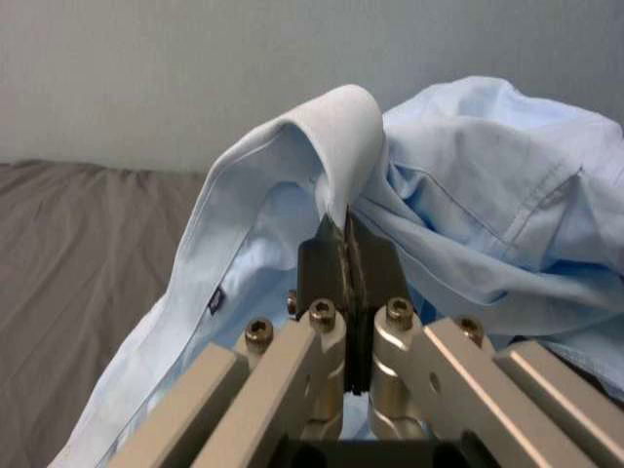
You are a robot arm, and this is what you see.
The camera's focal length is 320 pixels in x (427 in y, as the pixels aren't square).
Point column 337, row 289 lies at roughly 104 mm from the camera.
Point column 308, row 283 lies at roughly 106 mm from the camera.
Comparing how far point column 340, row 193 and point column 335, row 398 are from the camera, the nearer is point column 335, row 398.
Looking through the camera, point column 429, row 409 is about 79 mm away.
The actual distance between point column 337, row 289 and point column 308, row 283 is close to 10 mm.
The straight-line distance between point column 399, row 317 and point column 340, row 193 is 55 mm.
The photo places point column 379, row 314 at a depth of 96 mm.
